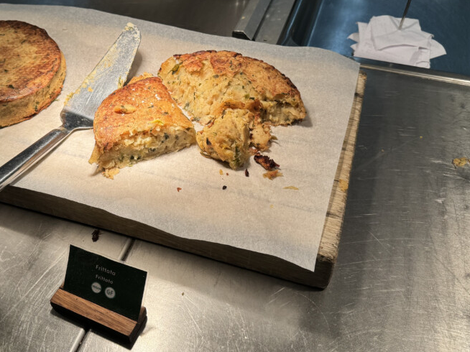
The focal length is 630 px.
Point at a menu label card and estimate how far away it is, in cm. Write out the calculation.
Pixel: (105, 282)
Edge pixels: (67, 263), (142, 300)
Size in the image = √((142 - 67)² + (300 - 263)²) = 84 px
Actual size ≈ 7.4 cm
Distance = focal length · actual size / size in the image = 630 · 7.4 / 84 = 55.5 cm
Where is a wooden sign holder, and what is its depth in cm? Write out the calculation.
Pixel: (99, 315)
Edge pixels: (51, 297), (139, 331)
Size in the image = √((139 - 51)² + (331 - 297)²) = 94 px
Actual size ≈ 8.5 cm
Distance = focal length · actual size / size in the image = 630 · 8.5 / 94 = 57.0 cm
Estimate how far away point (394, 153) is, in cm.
71.6
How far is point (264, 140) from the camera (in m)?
0.66
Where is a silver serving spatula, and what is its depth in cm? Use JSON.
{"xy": [70, 114], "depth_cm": 69.3}
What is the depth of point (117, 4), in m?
0.99
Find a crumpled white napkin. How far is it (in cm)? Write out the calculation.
Pixel: (394, 42)
Edge pixels: (348, 36), (445, 51)
Size in the image = √((445 - 348)² + (51 - 36)²) = 98 px
Actual size ≈ 15.1 cm
Distance = focal length · actual size / size in the image = 630 · 15.1 / 98 = 97.1 cm
